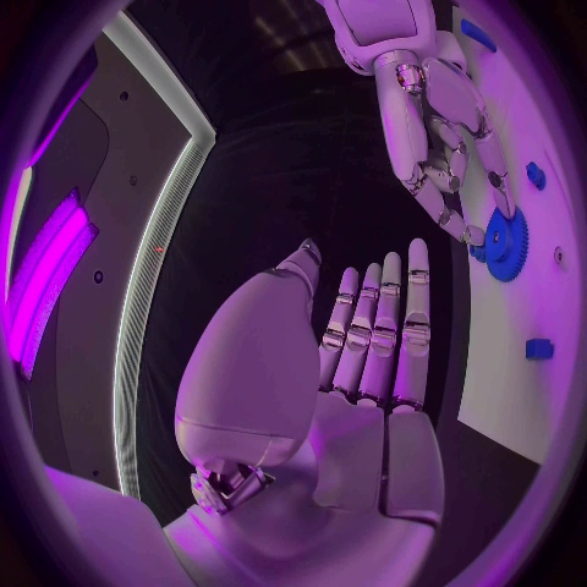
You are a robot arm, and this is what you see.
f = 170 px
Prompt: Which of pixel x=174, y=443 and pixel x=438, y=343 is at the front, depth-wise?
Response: pixel x=438, y=343

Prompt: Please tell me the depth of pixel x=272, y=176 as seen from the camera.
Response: 0.825 m

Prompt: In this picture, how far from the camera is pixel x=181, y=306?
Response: 0.797 m

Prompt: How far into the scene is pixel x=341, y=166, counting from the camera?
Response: 0.687 m

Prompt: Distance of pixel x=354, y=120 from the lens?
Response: 0.754 m

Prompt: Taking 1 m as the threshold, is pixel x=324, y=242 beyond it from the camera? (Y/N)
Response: N

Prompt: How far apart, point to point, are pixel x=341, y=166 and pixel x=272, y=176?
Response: 0.374 m

